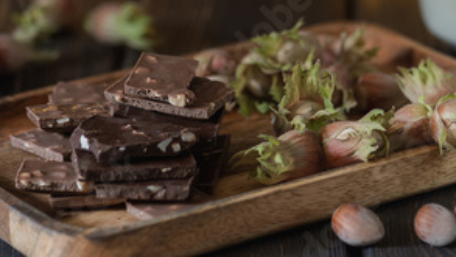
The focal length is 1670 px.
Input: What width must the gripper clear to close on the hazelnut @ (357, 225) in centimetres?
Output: 1.4 centimetres
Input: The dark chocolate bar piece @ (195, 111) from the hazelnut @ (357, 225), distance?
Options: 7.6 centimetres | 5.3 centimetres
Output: 7.6 centimetres
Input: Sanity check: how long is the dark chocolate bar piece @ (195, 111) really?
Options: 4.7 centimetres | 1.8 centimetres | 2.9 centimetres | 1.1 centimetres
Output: 4.7 centimetres
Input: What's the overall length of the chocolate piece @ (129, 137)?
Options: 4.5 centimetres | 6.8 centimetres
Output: 4.5 centimetres
